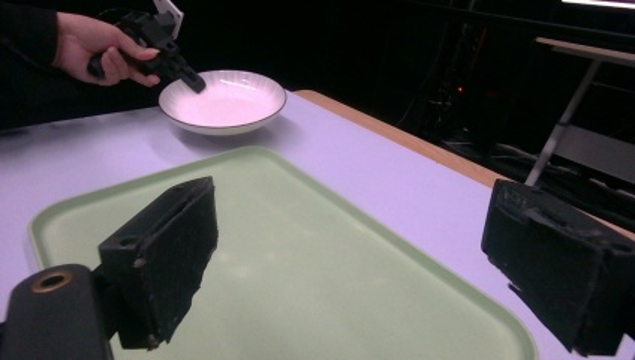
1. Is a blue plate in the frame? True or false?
false
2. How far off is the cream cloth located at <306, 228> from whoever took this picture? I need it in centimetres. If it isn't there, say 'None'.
None
3. Need depth of the tray located at <315, 263> from the camera. I need it in centimetres. If it isn't there, say 'None'.
29.9 centimetres
4. Measure the spot at pixel <137, 284> to the spot at pixel <357, 192>, straight line. I need it in centimetres.
35.6 centimetres
5. From this vantage point, how far off is the plate? I need it in centimetres. If it isn't there, say 'None'.
52.7 centimetres
6. How far from the camera would you say the spot at pixel <243, 258> is? I need it in centimetres.
29.5 centimetres
